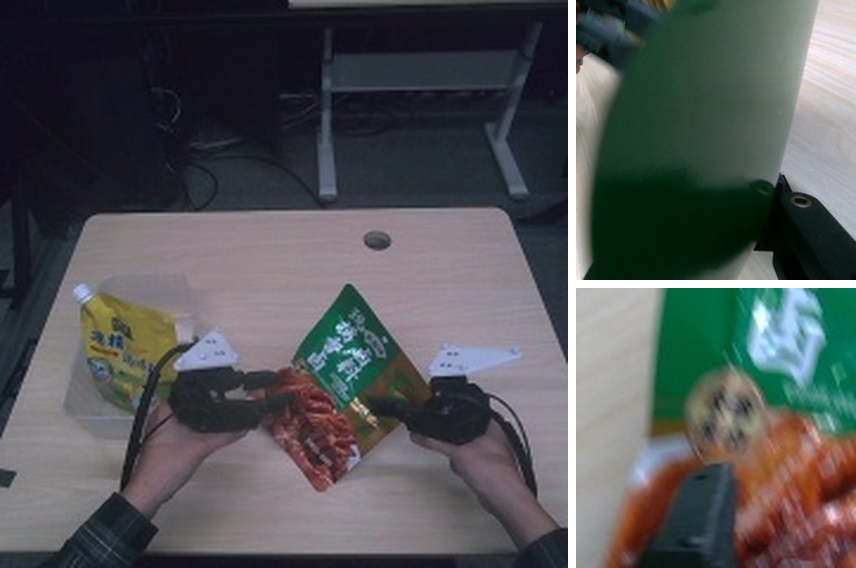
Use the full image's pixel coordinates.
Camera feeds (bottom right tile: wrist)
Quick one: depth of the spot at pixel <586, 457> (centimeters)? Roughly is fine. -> 23
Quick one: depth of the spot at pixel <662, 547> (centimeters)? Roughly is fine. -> 7
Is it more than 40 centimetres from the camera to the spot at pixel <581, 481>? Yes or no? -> No
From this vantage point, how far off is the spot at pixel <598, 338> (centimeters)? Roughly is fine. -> 29
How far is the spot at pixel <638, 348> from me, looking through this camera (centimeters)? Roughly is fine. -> 29
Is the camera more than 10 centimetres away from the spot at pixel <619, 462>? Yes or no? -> Yes
